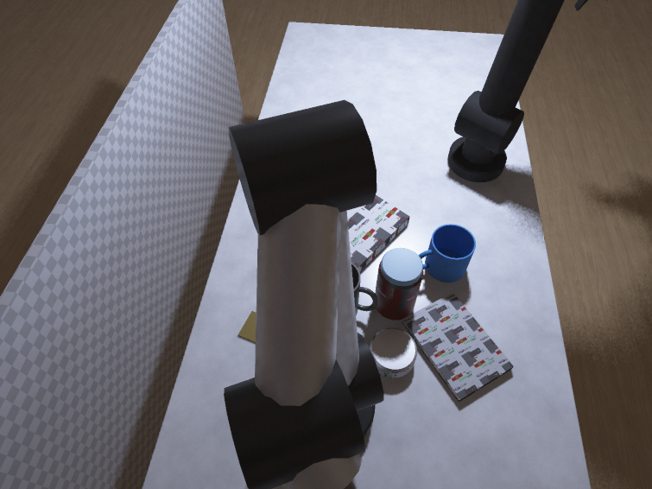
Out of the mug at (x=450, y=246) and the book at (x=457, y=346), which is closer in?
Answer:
the book
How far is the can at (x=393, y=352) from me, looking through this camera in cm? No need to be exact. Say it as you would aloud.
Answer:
eighty-four centimetres
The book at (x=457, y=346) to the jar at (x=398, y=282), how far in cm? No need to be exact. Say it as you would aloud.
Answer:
eighteen centimetres
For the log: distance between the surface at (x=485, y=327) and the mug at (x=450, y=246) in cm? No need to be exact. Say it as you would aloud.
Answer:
eighteen centimetres
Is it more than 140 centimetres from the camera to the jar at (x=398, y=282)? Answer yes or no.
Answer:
no
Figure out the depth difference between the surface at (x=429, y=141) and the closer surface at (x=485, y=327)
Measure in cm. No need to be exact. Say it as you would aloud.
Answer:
thirty centimetres
